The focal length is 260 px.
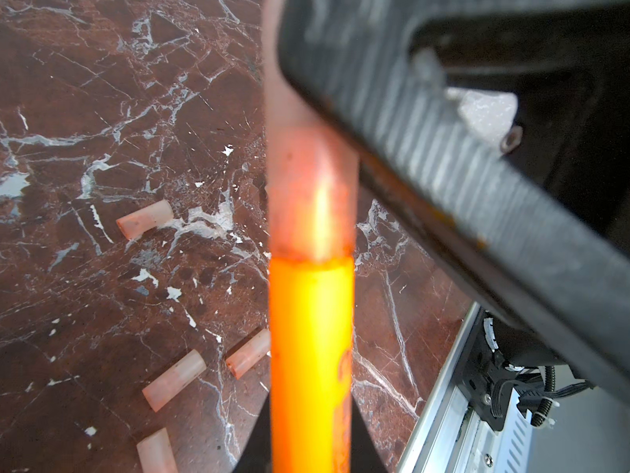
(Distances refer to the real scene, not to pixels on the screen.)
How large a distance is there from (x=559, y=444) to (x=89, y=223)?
539 millimetres

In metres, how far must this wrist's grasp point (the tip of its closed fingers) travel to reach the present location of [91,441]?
0.15

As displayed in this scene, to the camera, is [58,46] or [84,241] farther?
[58,46]

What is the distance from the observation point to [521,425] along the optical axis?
0.31 m

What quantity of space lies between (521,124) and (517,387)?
1.263 ft

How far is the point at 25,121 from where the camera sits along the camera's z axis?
195 millimetres

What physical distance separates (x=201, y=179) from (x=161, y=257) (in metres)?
0.08

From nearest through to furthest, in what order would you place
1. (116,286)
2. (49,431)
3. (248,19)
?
(49,431)
(116,286)
(248,19)

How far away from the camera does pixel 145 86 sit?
255mm

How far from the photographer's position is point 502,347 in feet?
1.05

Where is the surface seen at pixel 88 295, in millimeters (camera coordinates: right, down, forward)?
(-150, 37, 174)

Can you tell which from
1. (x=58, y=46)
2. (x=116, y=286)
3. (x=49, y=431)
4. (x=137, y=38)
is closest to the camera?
(x=49, y=431)

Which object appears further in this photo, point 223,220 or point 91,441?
point 223,220

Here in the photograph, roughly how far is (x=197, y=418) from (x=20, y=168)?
204 mm

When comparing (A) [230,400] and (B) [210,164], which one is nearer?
(A) [230,400]

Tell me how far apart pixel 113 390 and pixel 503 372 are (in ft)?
1.27

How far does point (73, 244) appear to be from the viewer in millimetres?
181

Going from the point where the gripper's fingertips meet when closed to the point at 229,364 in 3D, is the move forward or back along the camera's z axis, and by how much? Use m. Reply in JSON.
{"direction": "forward", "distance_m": 0.099}

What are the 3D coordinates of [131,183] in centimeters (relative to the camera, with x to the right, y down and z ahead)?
(-15.0, -4.1, 21.5)

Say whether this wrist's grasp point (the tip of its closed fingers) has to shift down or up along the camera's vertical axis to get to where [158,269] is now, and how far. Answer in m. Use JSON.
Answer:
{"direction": "up", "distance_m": 0.027}

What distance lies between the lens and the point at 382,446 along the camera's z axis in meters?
0.23

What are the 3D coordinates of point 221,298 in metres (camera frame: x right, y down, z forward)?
(-0.076, 0.046, 0.213)

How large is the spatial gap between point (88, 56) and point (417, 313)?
0.41 meters

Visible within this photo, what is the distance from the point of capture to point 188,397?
17.9 centimetres

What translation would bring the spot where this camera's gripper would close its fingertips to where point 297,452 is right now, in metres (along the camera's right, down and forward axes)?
(-0.001, -0.012, -0.044)

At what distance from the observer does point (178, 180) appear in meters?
0.23

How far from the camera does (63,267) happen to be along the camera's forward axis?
174 mm
